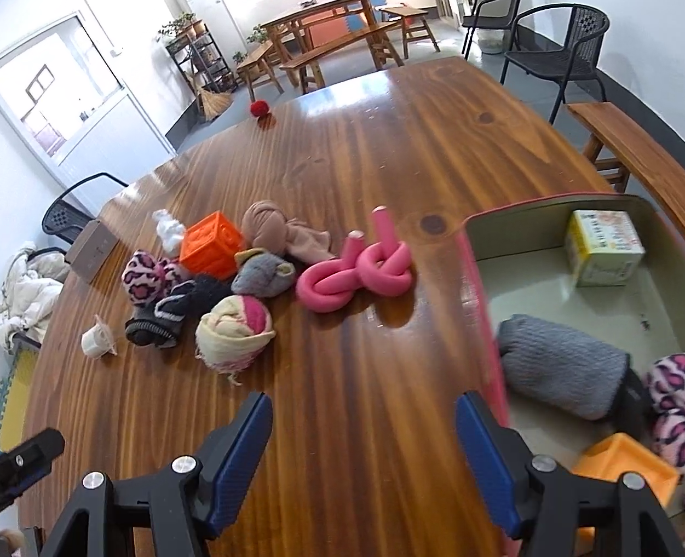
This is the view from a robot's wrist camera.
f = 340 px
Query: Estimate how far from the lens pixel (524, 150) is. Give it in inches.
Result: Pixel (524, 150) sits about 12.1 in away.
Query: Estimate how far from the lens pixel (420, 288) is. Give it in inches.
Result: Pixel (420, 288) sits about 9.7 in away.
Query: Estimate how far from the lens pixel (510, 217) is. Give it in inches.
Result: Pixel (510, 217) sits about 8.2 in away.
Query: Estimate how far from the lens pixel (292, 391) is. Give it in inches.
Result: Pixel (292, 391) sits about 8.9 in away.
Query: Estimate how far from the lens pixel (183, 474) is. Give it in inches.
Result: Pixel (183, 474) sits about 2.6 in away.
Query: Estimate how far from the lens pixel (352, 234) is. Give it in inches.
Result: Pixel (352, 234) sits about 10.0 in away.
